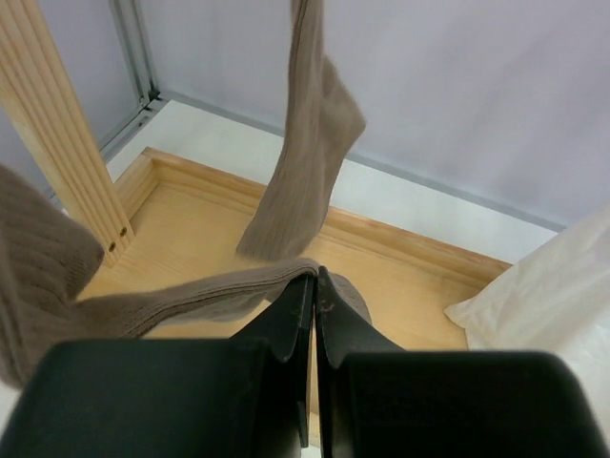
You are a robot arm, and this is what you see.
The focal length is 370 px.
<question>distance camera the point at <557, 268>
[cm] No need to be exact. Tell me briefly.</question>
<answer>32 cm, roughly.</answer>
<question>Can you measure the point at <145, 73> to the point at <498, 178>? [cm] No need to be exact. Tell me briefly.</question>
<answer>Around 57 cm, point to point.</answer>
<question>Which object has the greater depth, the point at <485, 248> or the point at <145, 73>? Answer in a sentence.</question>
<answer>The point at <145, 73>, it's more distant.</answer>
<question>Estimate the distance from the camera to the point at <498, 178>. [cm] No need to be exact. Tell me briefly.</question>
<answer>Depth: 54 cm.</answer>
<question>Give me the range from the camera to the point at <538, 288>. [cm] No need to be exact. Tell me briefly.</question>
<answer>Estimated at 34 cm.</answer>
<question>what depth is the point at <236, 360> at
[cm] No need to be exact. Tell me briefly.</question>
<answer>Estimated at 3 cm.</answer>
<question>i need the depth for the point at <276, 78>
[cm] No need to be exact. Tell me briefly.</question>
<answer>54 cm from the camera.</answer>
